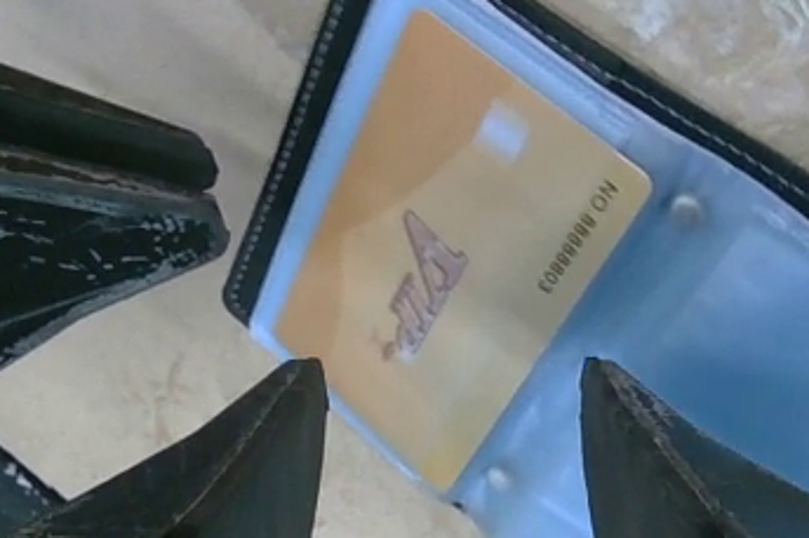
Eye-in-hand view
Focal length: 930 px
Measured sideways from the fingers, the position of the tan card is 5 mm to the right.
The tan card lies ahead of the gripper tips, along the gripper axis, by 37 mm.
